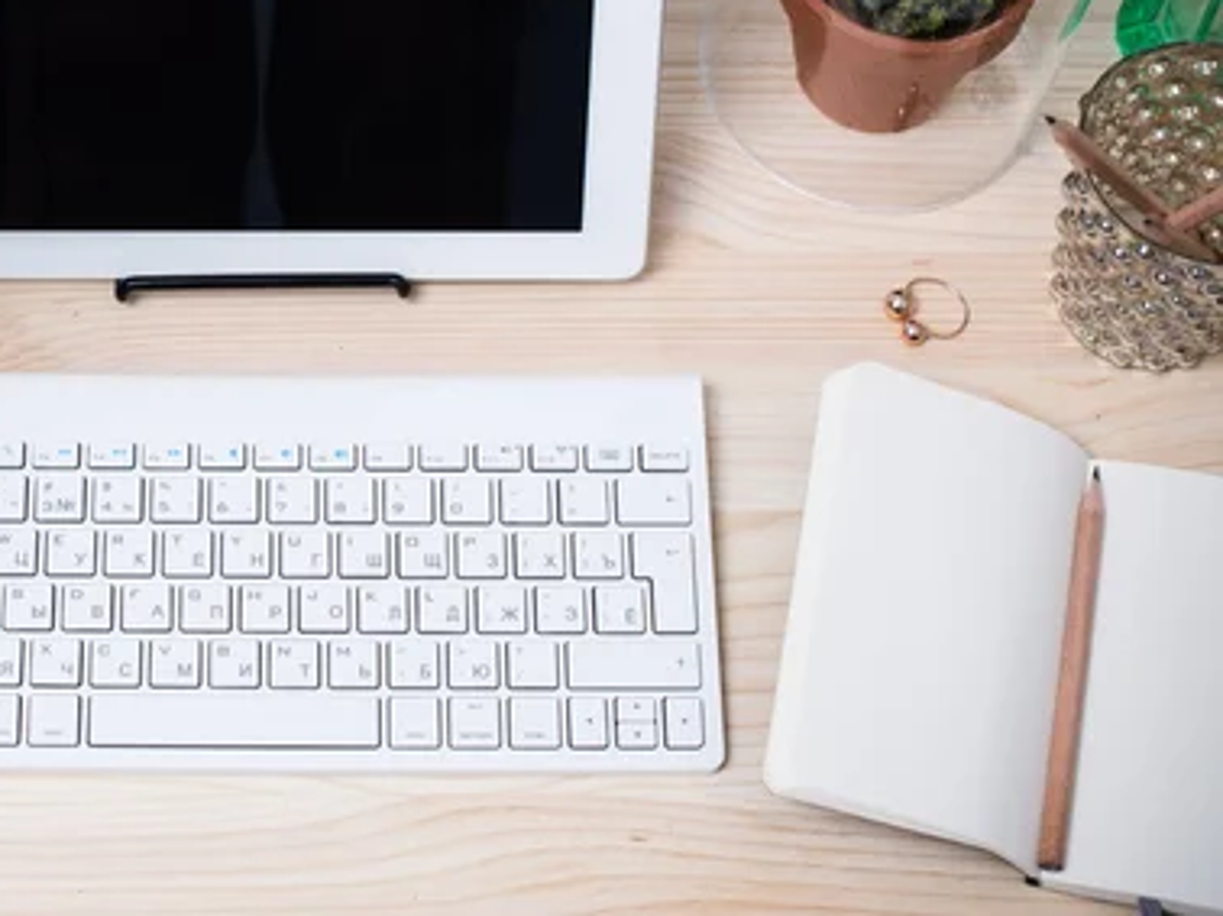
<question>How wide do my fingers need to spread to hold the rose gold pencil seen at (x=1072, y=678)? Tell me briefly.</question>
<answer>7 mm, roughly.</answer>
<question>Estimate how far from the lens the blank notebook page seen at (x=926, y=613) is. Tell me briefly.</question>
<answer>Estimated at 978 mm.</answer>
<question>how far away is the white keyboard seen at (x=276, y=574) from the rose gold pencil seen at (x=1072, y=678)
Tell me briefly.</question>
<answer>About 247 mm, straight-line.</answer>
